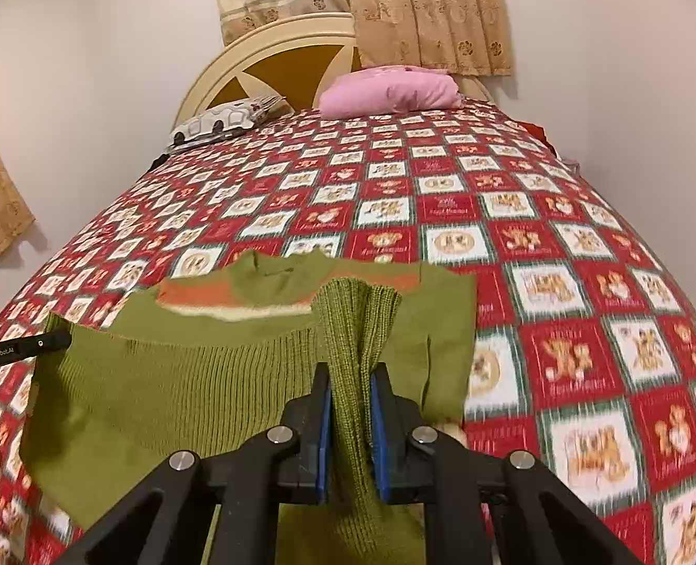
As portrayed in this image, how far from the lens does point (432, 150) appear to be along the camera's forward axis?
0.680 metres

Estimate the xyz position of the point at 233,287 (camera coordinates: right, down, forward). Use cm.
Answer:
(-14.5, 0.6, 39.3)

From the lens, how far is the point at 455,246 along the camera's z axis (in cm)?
38.7

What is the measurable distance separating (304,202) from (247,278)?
8.81 inches

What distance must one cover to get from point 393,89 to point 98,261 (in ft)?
3.573

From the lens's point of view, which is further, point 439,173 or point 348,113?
point 348,113

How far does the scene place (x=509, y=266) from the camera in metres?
0.341

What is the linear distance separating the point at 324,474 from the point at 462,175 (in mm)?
592

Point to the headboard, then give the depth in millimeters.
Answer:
(270, 71), 1433 millimeters

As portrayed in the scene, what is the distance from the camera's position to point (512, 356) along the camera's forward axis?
25.0cm

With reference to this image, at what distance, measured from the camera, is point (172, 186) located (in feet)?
3.020

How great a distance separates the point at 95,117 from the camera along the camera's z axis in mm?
1498

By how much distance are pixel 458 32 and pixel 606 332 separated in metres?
1.601

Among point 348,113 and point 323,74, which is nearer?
point 348,113

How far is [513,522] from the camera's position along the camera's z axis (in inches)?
1.85

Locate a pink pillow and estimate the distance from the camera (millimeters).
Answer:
(390,89), 1030 millimeters

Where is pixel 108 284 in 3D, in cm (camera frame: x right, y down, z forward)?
(-45.7, 0.0, 49.2)

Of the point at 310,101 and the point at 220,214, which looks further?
the point at 310,101

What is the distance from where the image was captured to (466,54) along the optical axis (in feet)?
4.008
